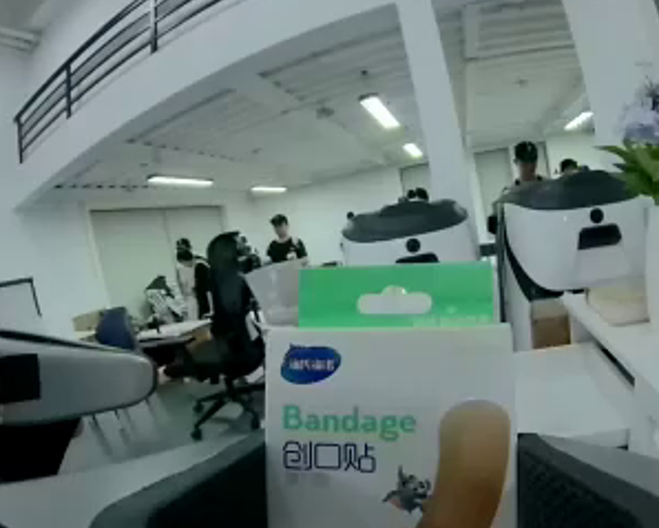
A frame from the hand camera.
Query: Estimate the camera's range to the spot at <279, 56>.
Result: Approx. 220 cm.
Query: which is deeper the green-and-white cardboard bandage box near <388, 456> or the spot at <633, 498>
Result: The green-and-white cardboard bandage box near <388, 456>.
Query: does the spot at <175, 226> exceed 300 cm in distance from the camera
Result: Yes.
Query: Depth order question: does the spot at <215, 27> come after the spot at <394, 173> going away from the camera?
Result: No.
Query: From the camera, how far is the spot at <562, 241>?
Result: Approx. 96 cm.
